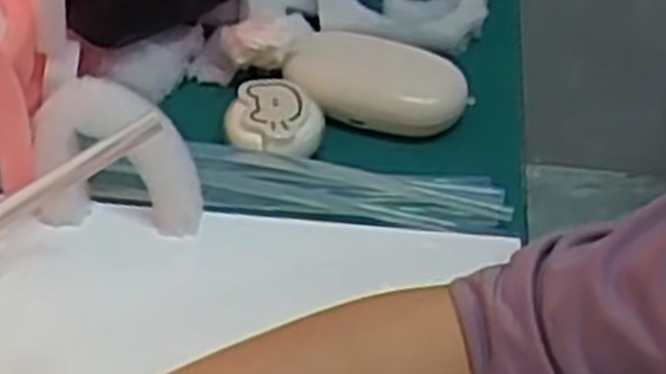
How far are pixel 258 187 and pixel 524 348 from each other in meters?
0.198

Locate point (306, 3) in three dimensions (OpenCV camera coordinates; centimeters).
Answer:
(-1.6, -10.9, 59.6)

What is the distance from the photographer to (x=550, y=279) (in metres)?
0.328

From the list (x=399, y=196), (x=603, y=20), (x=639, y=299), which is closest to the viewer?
(x=639, y=299)

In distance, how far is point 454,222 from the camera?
482 millimetres

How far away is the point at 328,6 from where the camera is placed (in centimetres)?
56.1

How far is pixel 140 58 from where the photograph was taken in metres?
0.547

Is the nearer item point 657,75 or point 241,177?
point 241,177

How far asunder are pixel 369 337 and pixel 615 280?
3.17 inches

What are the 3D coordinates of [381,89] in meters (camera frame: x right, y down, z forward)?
(0.026, -0.052, 0.533)

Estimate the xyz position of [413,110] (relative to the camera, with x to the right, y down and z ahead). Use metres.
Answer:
(0.042, -0.041, 0.530)

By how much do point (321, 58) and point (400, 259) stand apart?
5.15 inches

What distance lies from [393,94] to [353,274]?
0.112 m

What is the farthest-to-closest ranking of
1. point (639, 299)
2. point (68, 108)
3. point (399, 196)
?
point (399, 196) → point (68, 108) → point (639, 299)

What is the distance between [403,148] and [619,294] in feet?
0.760

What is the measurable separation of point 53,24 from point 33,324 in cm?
15.1

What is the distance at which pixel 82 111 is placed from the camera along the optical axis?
0.448 metres

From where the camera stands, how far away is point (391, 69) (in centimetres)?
54.0

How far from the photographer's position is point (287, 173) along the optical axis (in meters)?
0.492

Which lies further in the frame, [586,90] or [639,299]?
[586,90]

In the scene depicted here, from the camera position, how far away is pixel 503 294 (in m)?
0.343

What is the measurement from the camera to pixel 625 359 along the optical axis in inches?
12.17

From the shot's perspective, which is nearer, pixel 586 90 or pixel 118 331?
pixel 118 331
